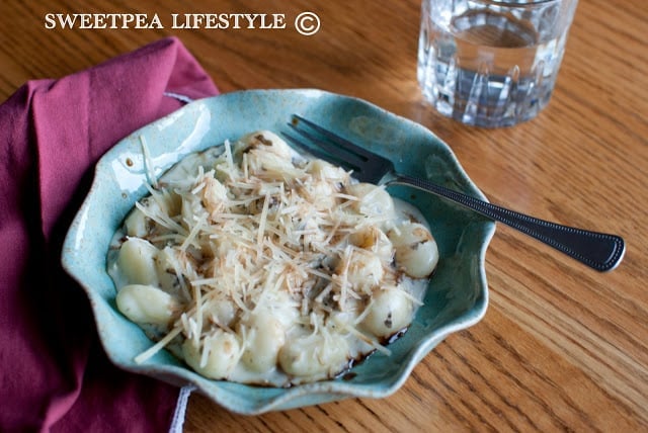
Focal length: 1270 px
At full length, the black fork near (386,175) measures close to 180 millimetres.
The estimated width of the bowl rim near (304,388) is 185 millimetres.
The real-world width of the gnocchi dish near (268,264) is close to 154 millimetres.
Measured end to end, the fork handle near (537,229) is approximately 116 millimetres.
